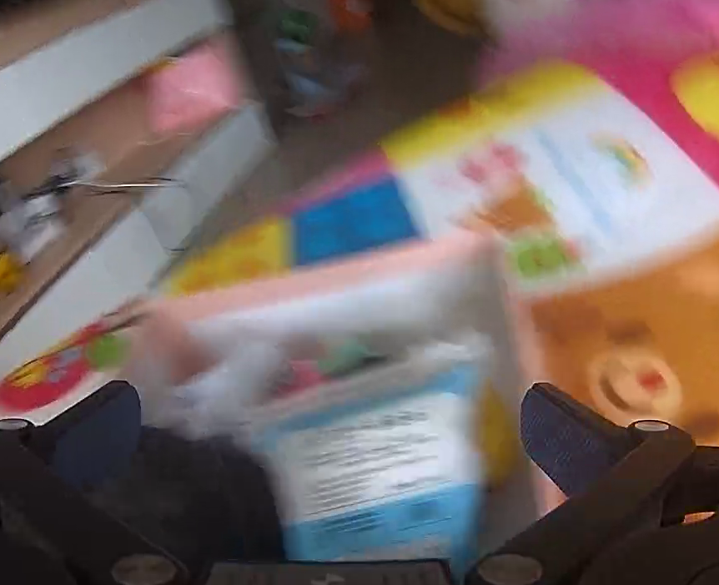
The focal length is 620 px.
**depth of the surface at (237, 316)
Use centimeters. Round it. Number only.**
31

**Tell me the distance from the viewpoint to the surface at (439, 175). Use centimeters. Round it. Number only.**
47

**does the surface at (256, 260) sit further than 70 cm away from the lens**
no

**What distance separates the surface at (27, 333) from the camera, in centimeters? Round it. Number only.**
130

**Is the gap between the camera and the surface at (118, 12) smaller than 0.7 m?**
no

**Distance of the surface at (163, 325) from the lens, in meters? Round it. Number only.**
0.32

